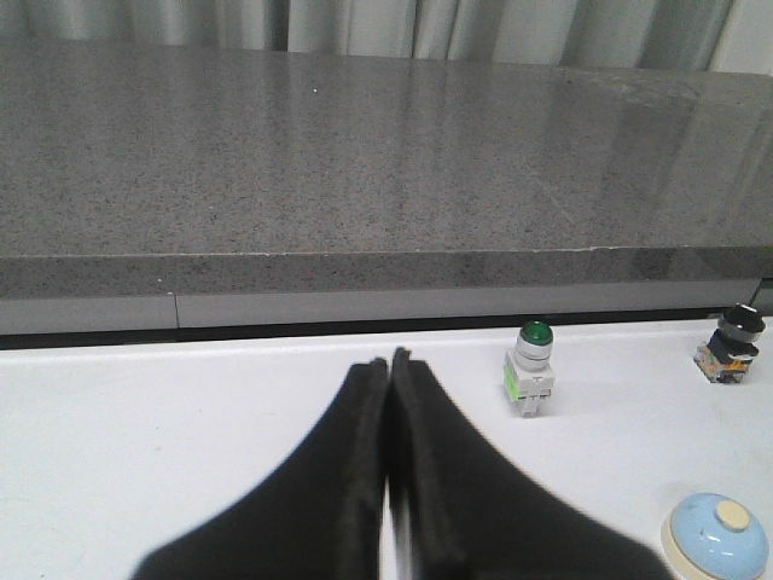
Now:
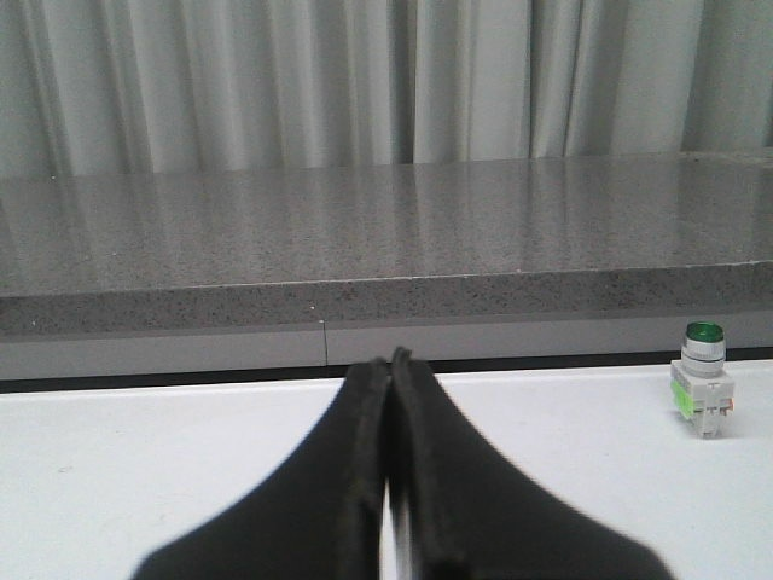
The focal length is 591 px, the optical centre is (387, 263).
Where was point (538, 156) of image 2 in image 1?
[420, 56]
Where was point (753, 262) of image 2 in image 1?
[592, 249]
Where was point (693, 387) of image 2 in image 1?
[520, 380]
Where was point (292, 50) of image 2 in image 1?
out of view
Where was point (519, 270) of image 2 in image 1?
[380, 247]
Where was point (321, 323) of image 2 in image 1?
[170, 294]
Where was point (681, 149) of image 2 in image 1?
[560, 61]
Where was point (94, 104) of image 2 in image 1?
out of view
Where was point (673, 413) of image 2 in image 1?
[501, 387]
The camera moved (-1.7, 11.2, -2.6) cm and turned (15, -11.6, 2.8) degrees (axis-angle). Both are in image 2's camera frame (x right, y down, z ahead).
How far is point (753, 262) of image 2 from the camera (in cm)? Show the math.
In image 1: (592, 249)
Lens distortion: small
Corrected for the turn = (592, 249) rotated by (-15, 11.6, -2.8) degrees = (750, 399)
Disparity in y = 399 - 262 = 137 px
Pixels from centre = 399 - 263 = 136 px
Depth = (focal length × move down - pixels from centre × move ahead) / disparity = (591 × 11.2 - 136 × (-2.6)) / 137 = (6619.2 - (-353.6)) / 137 = 6972.8 / 137 = 50.9 cm
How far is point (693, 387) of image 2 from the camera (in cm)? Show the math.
In image 1: (520, 380)
Lens distortion: small
Corrected for the turn = (520, 380) rotated by (-15, 11.6, -2.8) degrees = (685, 559)
Disparity in y = 559 - 387 = 172 px
Pixels from centre = 559 - 263 = 296 px
Depth = (focal length × move down - pixels from centre × move ahead) / disparity = (591 × 11.2 - 296 × (-2.6)) / 172 = (6619.2 - (-769.6)) / 172 = 7388.8 / 172 = 43.0 cm
